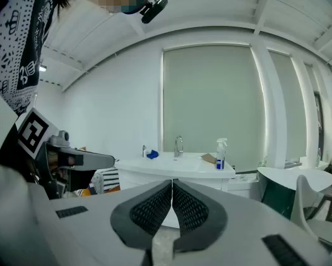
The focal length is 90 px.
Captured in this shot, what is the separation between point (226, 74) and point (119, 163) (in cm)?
180.8

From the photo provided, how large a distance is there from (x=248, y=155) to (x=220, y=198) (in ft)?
4.967

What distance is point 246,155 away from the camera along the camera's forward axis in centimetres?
105.9

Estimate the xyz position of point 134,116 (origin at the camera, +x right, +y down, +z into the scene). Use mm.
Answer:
(-471, -240, 1355)

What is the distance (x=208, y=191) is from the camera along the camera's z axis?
0.257 ft

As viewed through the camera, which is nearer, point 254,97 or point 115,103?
point 254,97

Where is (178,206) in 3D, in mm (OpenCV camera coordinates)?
(13, 82, 89)

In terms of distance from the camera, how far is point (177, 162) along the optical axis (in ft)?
3.168

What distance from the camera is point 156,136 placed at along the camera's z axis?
1247 mm

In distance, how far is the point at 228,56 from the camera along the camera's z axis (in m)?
1.090

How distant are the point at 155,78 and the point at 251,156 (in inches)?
71.02

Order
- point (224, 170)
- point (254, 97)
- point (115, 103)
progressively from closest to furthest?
point (224, 170) → point (254, 97) → point (115, 103)

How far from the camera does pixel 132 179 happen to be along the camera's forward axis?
0.807 metres

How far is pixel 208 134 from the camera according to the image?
4.007 ft

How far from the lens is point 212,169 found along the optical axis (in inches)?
26.83

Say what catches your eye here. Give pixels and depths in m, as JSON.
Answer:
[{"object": "cabinet", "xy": [205, 182], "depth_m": 0.615}, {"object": "spray bottle", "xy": [221, 153], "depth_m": 0.620}]

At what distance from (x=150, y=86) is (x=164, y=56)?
719 millimetres
